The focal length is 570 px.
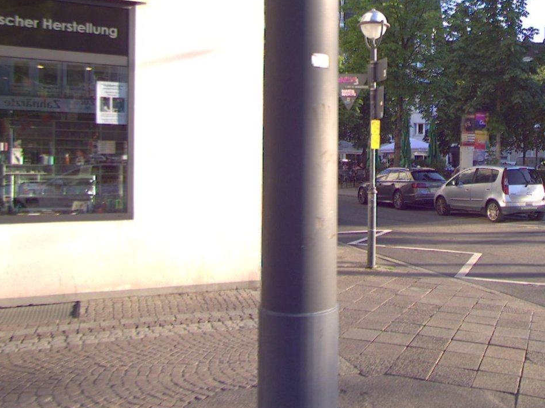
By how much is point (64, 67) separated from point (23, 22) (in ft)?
3.04

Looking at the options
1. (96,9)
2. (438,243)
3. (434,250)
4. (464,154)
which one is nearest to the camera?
(96,9)

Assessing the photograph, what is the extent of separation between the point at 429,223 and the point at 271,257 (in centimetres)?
676

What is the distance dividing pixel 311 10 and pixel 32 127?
10.3 meters

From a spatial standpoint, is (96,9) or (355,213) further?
(355,213)

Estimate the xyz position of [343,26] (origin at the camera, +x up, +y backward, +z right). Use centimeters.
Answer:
(80, -262, 33)

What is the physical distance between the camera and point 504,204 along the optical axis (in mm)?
14529

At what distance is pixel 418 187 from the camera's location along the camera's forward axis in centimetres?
1887

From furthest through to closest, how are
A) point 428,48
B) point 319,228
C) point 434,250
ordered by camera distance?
point 428,48 > point 319,228 > point 434,250

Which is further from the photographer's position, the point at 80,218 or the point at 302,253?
the point at 302,253

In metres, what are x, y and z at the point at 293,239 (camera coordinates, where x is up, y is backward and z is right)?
(-0.66, -11.41, 0.44)

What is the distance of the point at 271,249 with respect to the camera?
1004 centimetres

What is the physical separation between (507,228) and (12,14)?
37.1ft

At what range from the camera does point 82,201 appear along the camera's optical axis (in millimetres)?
6836

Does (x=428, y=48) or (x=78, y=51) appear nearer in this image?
(x=78, y=51)

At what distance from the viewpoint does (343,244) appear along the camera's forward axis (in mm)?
10792

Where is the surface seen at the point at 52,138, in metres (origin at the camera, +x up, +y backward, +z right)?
(1.20, -11.39, -4.03)

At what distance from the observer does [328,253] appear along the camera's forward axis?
9.67 metres

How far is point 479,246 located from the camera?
35.0ft

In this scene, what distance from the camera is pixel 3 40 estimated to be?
5843mm

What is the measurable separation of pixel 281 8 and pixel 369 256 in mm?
6299

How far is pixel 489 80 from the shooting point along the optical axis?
60.0ft

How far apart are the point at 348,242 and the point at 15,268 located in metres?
6.48
